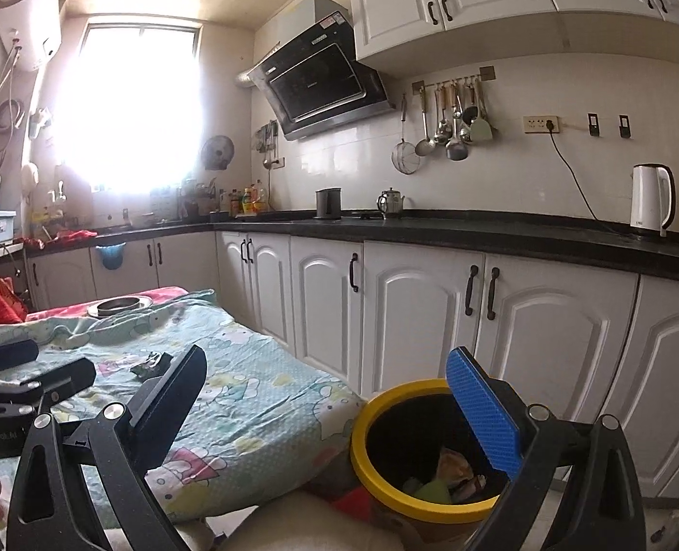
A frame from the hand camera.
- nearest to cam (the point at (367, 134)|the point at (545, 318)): point at (545, 318)
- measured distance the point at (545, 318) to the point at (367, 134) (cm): 133.0
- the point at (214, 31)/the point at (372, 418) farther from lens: point at (214, 31)
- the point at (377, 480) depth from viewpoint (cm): 27.1
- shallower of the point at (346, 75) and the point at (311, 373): point at (311, 373)
